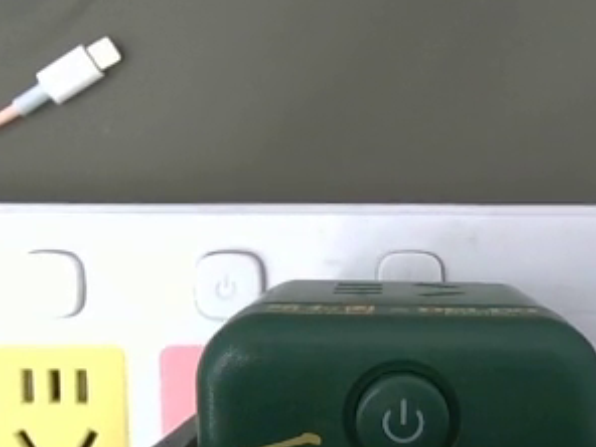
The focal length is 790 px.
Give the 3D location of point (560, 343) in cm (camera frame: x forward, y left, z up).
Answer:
(10.8, -3.7, -1.7)

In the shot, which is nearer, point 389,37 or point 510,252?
point 510,252

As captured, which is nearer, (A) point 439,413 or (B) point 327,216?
(A) point 439,413

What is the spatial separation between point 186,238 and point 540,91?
99mm

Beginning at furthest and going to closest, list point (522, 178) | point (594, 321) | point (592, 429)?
point (522, 178) → point (594, 321) → point (592, 429)

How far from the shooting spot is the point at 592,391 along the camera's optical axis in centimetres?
10.7

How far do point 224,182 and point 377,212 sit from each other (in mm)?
49

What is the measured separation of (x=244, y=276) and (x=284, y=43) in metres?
0.066

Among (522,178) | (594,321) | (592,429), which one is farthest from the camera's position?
(522,178)

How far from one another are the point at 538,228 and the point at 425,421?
89 millimetres

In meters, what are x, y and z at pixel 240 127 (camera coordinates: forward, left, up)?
(0.218, 0.014, 0.025)

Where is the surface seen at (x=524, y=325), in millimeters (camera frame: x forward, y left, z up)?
(110, -33, -14)

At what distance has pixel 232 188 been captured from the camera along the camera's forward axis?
0.217 metres

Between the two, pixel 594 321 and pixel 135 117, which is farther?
pixel 135 117

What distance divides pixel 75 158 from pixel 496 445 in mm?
153

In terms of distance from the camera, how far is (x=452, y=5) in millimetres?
211

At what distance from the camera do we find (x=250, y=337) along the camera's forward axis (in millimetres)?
113

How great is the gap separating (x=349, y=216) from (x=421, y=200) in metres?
0.031

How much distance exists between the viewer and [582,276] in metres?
0.181

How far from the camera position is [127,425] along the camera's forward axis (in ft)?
0.627

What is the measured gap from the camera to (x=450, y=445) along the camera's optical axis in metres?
0.108

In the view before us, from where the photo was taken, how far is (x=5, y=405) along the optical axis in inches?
7.67

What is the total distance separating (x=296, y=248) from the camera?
189 mm
